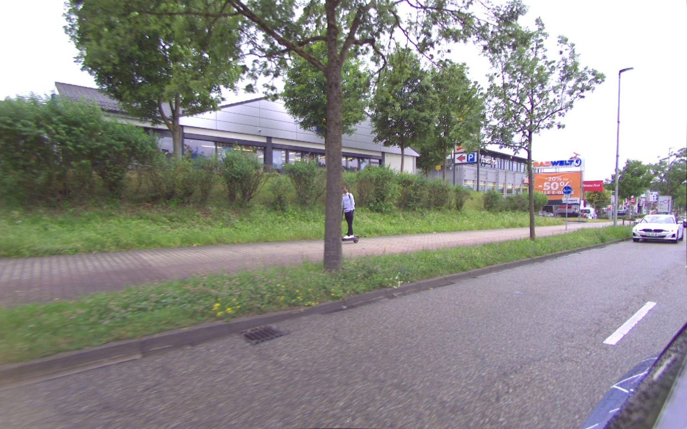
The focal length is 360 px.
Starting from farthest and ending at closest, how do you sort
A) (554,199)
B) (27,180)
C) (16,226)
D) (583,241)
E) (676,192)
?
(676,192)
(554,199)
(583,241)
(27,180)
(16,226)

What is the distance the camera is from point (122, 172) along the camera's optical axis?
1228cm

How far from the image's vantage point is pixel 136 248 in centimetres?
955

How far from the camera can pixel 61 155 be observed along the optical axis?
1111 centimetres

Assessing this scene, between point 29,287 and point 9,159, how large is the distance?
6.89 meters

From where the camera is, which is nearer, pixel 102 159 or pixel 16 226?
pixel 16 226

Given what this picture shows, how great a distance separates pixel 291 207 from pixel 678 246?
57.0 feet

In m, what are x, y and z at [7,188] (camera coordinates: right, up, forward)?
(-9.78, 0.62, 10.48)

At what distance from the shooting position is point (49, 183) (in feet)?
36.7

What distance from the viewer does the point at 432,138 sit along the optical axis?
33.9 metres

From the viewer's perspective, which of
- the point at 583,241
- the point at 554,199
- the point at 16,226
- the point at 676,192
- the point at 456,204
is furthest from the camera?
the point at 676,192

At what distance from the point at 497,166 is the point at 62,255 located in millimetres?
63950

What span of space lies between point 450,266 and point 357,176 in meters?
12.2

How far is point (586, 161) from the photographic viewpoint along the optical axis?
41.0 metres

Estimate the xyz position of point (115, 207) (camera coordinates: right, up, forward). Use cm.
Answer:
(-782, 11, 1240)

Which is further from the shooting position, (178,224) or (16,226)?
(178,224)

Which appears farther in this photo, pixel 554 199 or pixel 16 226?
pixel 554 199

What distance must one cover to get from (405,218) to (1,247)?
17.3 meters

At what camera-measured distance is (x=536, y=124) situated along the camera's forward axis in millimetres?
12660

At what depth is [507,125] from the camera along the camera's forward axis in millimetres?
12843

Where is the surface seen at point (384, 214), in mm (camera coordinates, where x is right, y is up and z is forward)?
(2627, -235, 20284)

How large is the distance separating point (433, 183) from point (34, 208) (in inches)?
796

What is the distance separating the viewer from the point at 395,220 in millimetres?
19913
